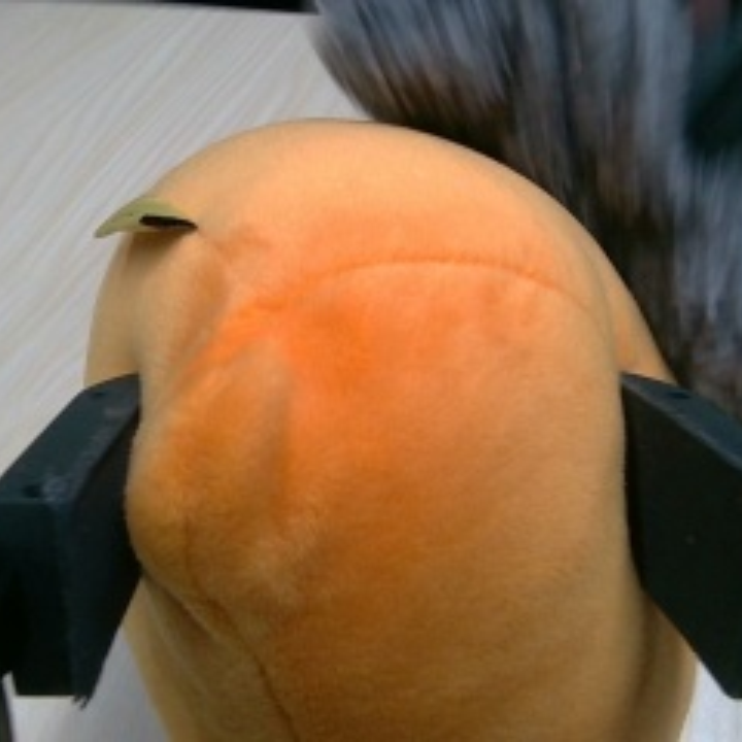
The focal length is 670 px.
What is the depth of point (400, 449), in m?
0.072
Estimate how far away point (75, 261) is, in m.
0.276
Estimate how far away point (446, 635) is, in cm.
7.3
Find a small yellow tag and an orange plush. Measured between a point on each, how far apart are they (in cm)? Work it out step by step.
Small yellow tag: at (146, 214), depth ≈ 9.1 cm
Orange plush: at (369, 319), depth ≈ 7.5 cm
Difference in the image plane ≈ 3.3 cm
Depth difference = 9.1 - 7.5 = 1.6 cm
Straight-line distance = sqrt(difference in the image plane^2 + depth difference^2) = sqrt(3.3^2 + 1.6^2) = 3.7 cm
